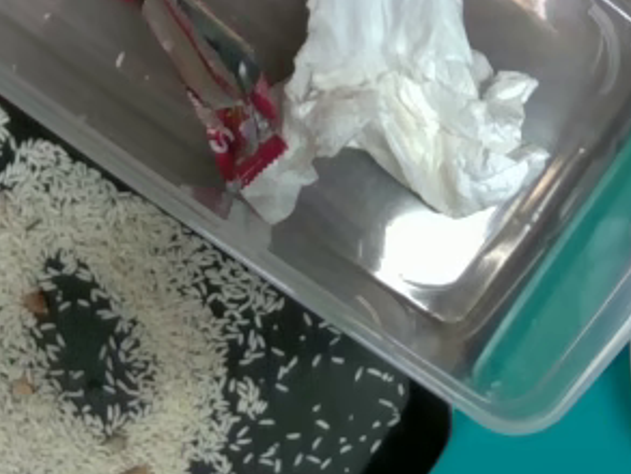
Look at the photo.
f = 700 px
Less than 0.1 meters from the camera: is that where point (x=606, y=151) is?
no

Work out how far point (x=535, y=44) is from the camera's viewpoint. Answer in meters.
0.303

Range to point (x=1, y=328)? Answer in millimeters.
313

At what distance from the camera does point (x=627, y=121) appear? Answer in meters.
0.304

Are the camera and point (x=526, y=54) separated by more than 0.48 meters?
no

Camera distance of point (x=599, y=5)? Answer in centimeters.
30.2

